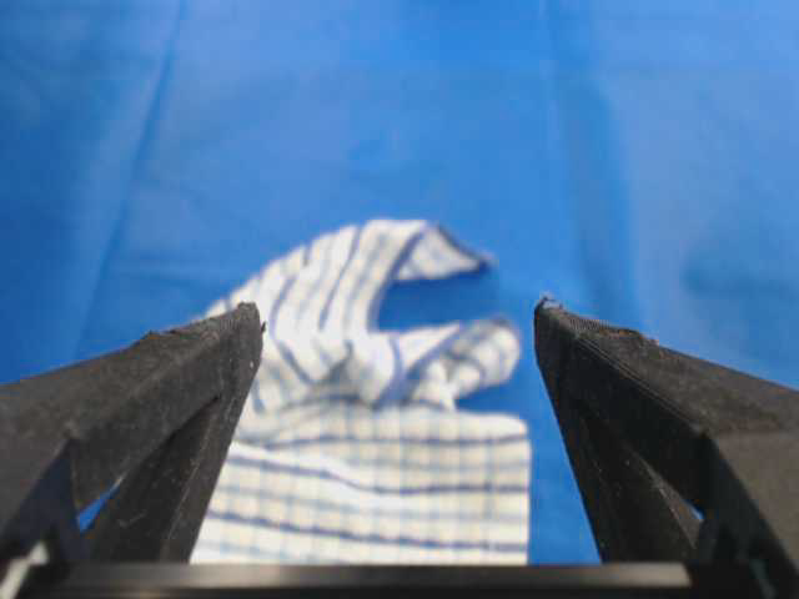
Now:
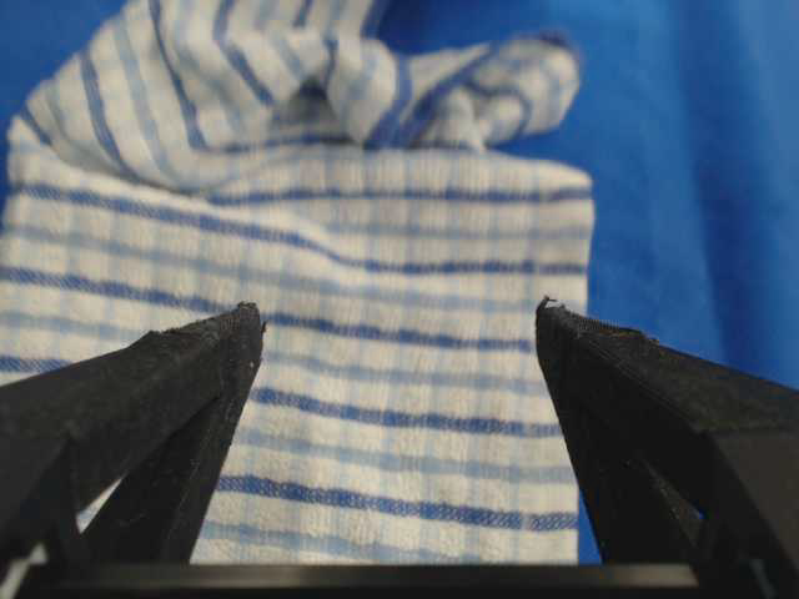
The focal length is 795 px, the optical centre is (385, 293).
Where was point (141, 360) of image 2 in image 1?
on the gripper
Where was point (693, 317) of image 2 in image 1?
hidden
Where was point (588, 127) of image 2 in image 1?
[534, 395]
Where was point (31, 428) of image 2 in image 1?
on the gripper
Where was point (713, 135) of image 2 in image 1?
hidden
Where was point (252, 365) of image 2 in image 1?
on the gripper
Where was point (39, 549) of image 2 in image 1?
on the gripper
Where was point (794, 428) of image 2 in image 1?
on the gripper
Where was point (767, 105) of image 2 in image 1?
hidden
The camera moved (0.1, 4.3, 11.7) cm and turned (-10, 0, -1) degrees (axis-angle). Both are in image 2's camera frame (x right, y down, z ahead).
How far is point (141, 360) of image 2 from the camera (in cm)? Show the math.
Same point in image 1: it moves with the camera, so can't triangulate
Depth ≈ 12.3 cm
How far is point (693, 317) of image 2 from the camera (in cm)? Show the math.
Same point in image 1: hidden, so can't triangulate
Depth ≈ 25.7 cm
